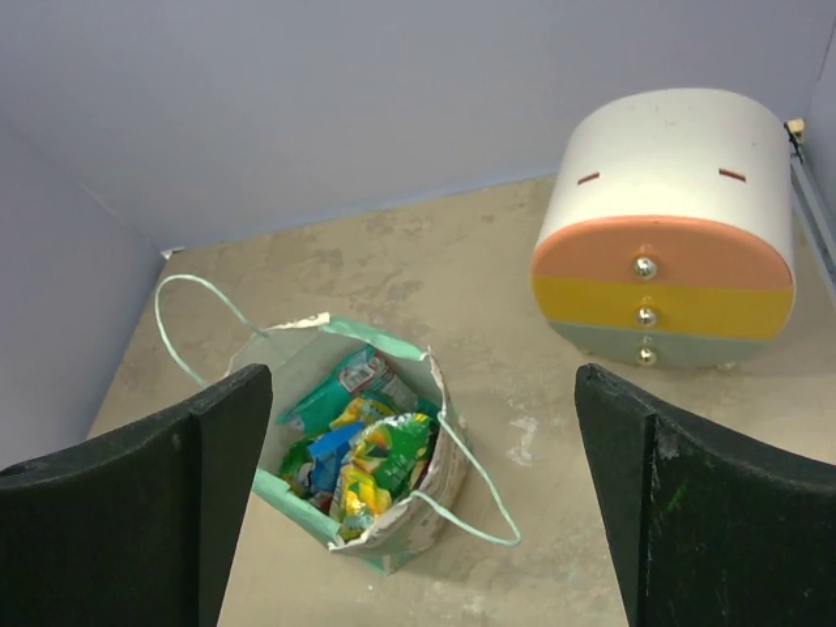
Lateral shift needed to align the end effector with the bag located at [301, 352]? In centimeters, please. left 12.3 cm
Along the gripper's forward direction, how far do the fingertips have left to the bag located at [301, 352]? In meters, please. ~0.214 m
